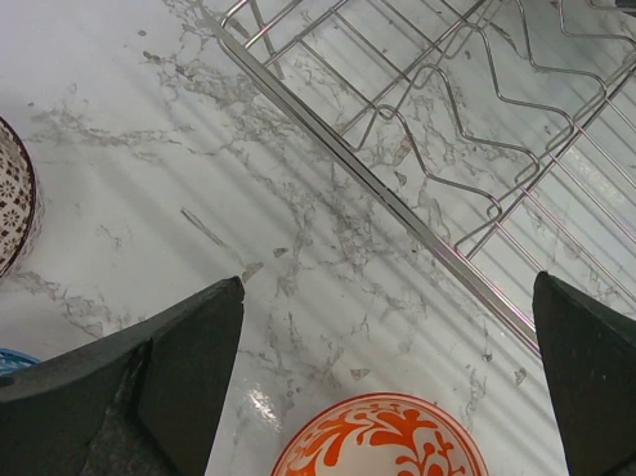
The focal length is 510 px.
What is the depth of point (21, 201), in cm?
28.3
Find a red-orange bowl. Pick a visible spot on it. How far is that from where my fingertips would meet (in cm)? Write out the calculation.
Where the fingertips would meet: at (386, 288), depth ≈ 14.9 cm
Red-orange bowl: at (379, 468), depth ≈ 29.3 cm
Ahead = object depth − fingertip depth = 29.3 − 14.9 = 14.4 cm
Right of the fingertips ≈ -0.6 cm
Down from the fingertips ≈ 12.3 cm
Total distance = √(ahead² + right² + down²) = √(14.4² + (-0.6)² + 12.3²) = 18.9 cm
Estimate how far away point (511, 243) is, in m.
0.342
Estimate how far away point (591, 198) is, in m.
0.357
